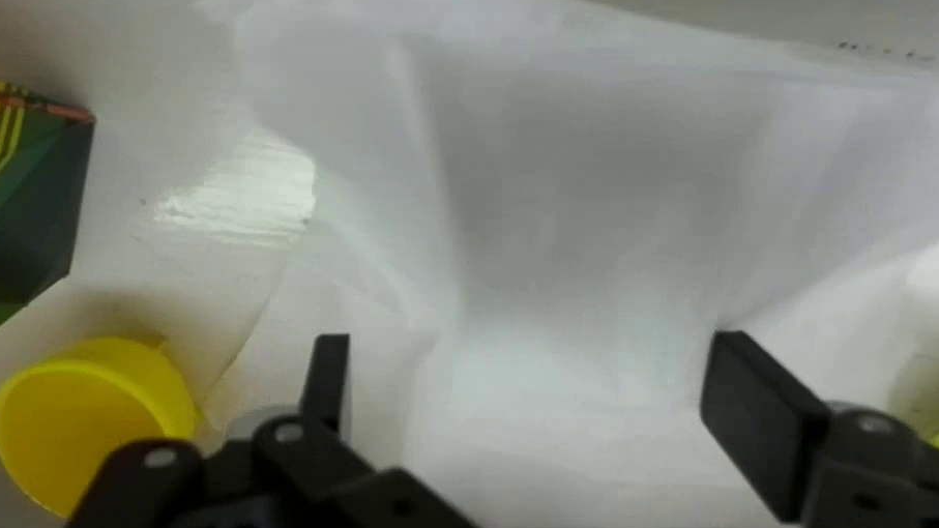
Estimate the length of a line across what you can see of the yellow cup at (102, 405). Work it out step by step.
Real size ≈ 6.0 cm
Edges: (4, 467), (174, 361)
Apparent size = √((174 - 4)² + (467 - 361)²) = 200 px
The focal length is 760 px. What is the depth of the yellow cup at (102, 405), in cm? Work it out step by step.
Depth = focal length × real size / apparent size = 760 × 6.0 / 200 = 22.8 cm
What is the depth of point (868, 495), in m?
0.095
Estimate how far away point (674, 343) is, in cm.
21.9
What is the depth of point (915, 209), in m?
0.193
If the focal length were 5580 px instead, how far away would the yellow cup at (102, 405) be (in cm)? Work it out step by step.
Depth = focal length × real size / apparent size = 5580 × 6.0 / 200 = 167.4 cm
